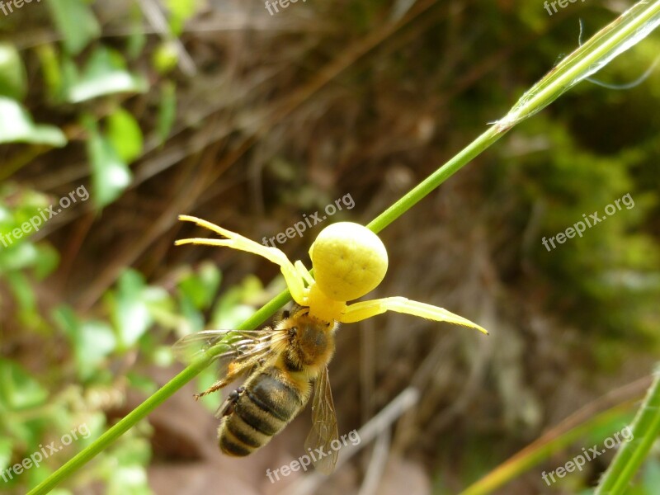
Need to know if the surface at (248, 135) is further from the camera than the green leaf @ (105, 167). Yes.
How far back from the lens is the yellow crab spider? Roughly is fine. Reply in plain English. Its depth is about 0.07 m.
how far away is the surface at (4, 294) from the camera in this shot
Roughly is fine. Reply in plain English. I'd estimate 0.14 m.
what depth is the surface at (485, 54) at
Roughly is fine. Reply in plain English. It's about 0.17 m away.
So how far away from us is the surface at (308, 17) in this picture? Roughly is fine. Reply in plain English. Approximately 0.16 m.
Tell me the distance between the green leaf @ (105, 167) and the yellow crab spider @ (333, 274). Roughly is fine. Reply in plain English. Estimated: 0.05 m.
